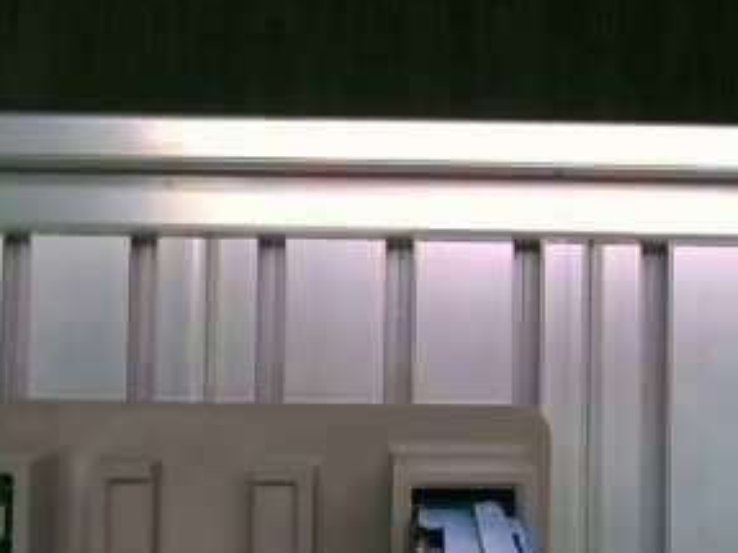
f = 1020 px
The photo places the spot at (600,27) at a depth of 1.12 metres.
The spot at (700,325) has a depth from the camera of 0.31 metres.
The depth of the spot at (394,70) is 1.12 metres.
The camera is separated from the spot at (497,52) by 1.12 metres.
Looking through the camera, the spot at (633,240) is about 0.31 metres away.
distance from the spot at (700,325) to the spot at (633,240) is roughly 0.03 metres
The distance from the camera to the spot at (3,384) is 0.32 metres.
